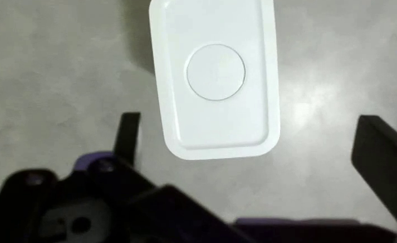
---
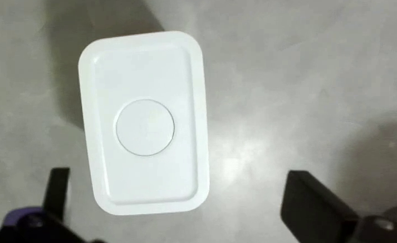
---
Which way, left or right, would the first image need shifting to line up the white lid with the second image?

left

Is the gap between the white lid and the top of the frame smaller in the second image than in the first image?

no

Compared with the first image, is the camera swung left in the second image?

no

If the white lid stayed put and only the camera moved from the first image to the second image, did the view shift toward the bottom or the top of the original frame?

the top

